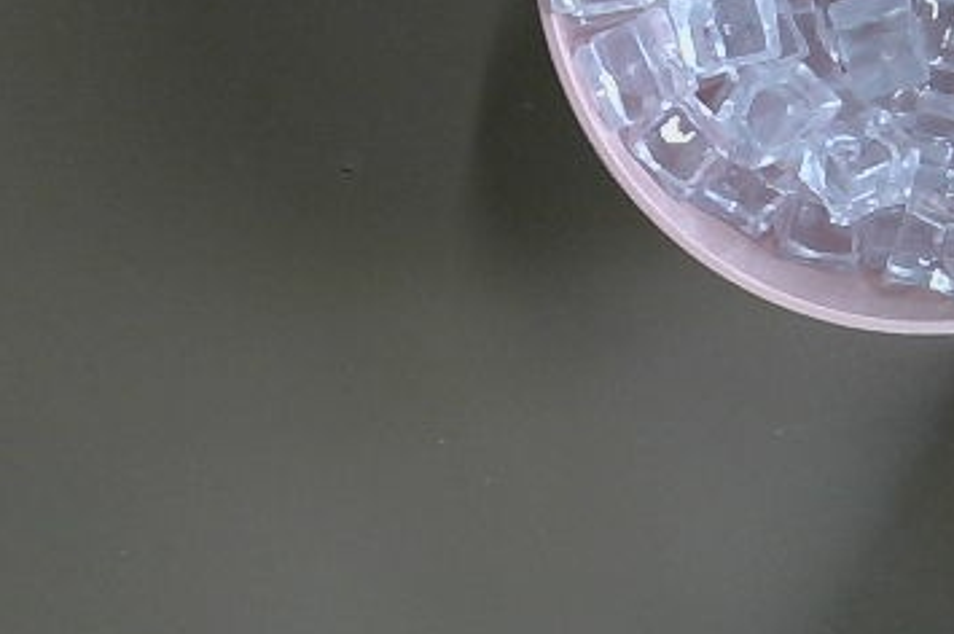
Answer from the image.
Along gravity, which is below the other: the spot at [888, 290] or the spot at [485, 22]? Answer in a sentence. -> It's the spot at [485, 22].
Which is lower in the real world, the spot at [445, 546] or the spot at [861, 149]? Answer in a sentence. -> The spot at [445, 546] is lower.
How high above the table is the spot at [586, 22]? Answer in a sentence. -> It's 9.1 centimetres up.
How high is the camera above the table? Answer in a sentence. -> It's 40.8 centimetres up.
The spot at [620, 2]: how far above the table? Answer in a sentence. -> Its height is 8.7 centimetres.
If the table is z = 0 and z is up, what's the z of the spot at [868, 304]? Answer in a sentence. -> Its height is 8.4 centimetres.
